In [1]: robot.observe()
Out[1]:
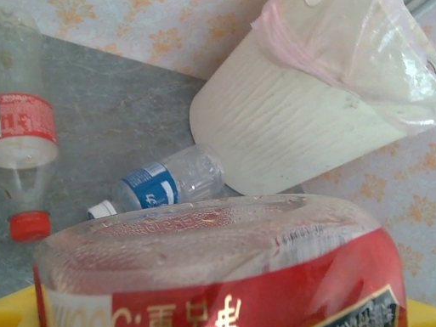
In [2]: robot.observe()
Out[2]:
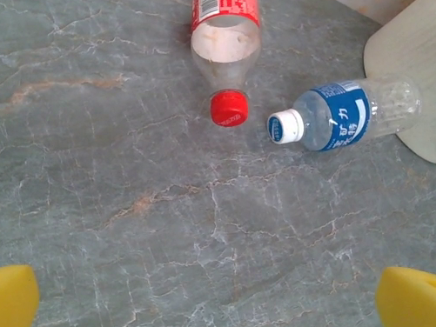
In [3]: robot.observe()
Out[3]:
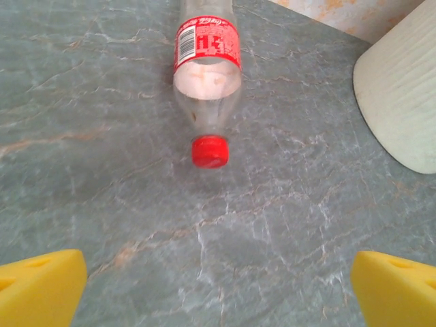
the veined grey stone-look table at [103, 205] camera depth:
20.3cm.
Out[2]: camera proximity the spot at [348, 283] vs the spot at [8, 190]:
The spot at [8, 190].
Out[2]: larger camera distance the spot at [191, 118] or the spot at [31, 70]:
The spot at [191, 118].
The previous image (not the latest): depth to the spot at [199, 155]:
28.8cm.
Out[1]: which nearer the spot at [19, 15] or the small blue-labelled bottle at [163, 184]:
The small blue-labelled bottle at [163, 184].
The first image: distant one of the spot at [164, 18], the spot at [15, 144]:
The spot at [164, 18].
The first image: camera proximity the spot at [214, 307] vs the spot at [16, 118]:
The spot at [214, 307].
